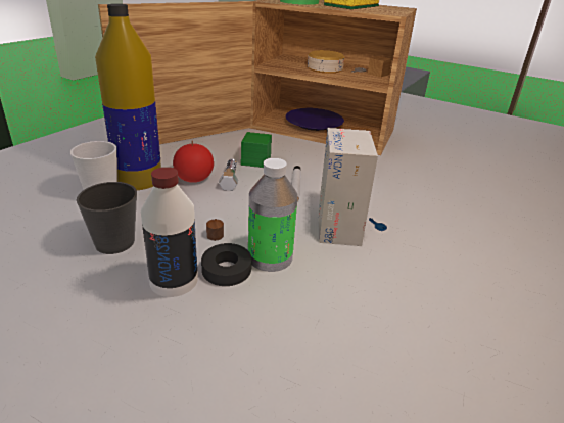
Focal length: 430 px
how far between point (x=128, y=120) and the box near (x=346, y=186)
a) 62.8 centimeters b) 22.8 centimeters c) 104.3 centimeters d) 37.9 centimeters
d
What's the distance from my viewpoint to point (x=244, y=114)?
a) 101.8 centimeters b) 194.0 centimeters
a
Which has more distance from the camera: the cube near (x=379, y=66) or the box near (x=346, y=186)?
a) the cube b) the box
a
